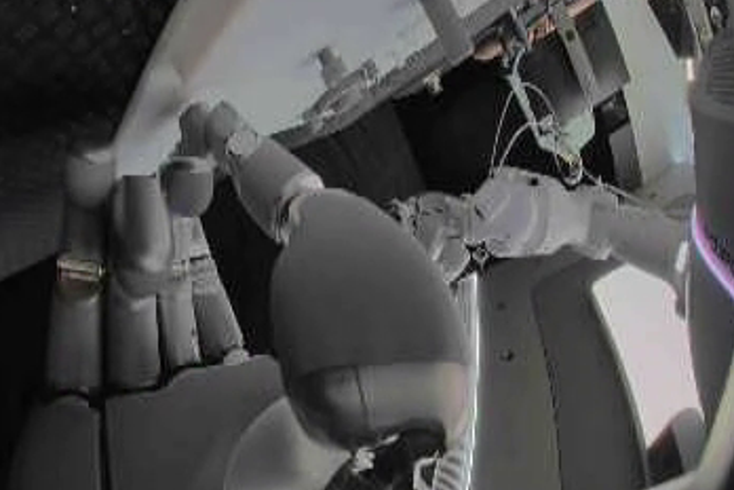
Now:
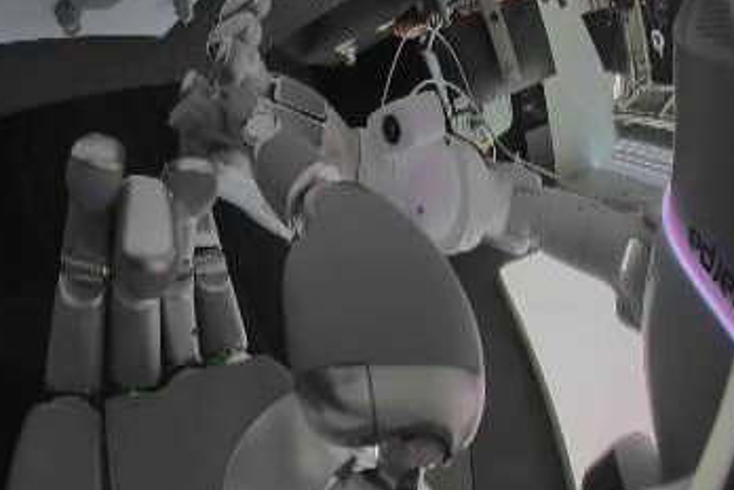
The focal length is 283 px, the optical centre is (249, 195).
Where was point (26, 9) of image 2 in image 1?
[290, 115]
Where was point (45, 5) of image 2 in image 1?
[300, 111]
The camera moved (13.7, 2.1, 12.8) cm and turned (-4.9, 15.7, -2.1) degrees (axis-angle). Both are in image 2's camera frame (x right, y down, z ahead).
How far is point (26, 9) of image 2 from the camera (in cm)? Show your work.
Match in image 1: (290, 115)
Lens distortion: too large to triangulate
Depth by eye ~ 15.9 cm
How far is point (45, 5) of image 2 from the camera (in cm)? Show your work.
Match in image 1: (300, 111)
Lens distortion: too large to triangulate
Depth by eye ~ 17.0 cm
